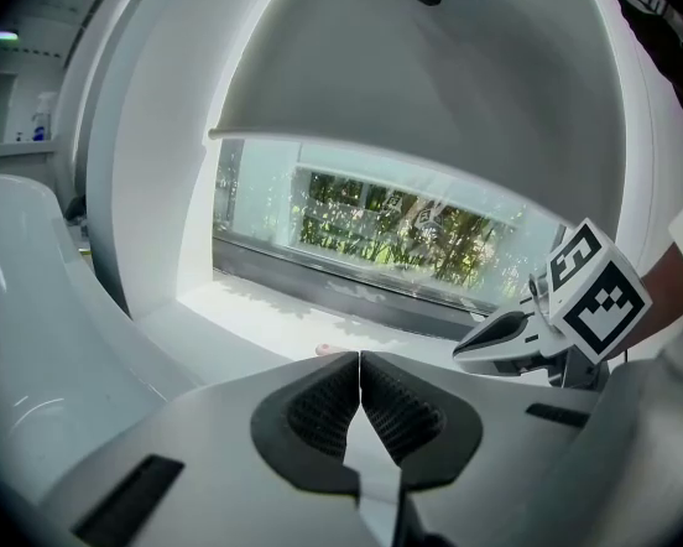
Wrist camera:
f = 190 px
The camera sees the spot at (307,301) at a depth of 17.2 inches.
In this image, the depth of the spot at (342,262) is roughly 22.5 inches.
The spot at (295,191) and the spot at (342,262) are 12.8 inches apart.
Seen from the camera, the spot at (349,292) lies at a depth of 16.3 inches.
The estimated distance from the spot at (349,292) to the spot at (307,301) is 4.0 inches.
